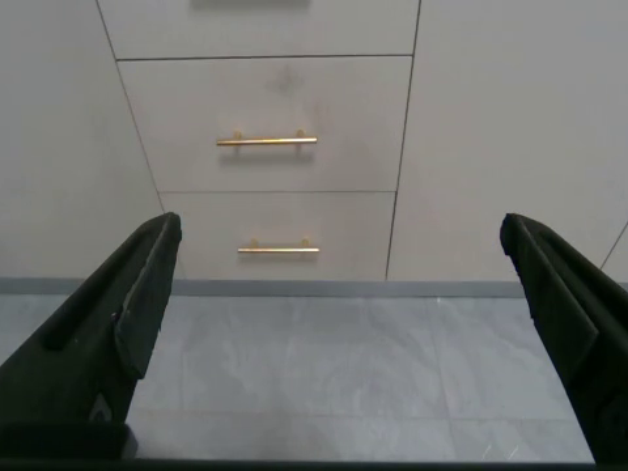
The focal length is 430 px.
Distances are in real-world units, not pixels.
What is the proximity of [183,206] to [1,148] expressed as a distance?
30.1 centimetres

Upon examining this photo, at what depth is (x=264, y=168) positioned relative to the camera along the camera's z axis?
0.702 meters

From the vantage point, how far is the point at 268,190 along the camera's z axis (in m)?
0.735

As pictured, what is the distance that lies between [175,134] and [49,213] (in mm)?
338

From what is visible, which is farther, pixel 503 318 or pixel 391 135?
pixel 503 318

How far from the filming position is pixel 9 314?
0.982 m

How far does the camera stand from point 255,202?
0.754 meters

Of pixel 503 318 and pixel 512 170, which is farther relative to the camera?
pixel 503 318

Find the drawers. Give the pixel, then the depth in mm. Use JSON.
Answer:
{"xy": [268, 124], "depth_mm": 646}

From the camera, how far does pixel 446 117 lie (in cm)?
63.1

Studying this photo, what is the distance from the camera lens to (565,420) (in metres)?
0.789

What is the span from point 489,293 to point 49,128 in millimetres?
908

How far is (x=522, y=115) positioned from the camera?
0.628 m

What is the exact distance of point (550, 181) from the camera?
706mm

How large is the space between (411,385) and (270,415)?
27.9 centimetres

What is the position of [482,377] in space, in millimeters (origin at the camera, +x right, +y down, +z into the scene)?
(333, 280, 843)

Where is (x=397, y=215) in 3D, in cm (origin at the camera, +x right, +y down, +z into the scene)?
(14.9, -3.6, 76.1)
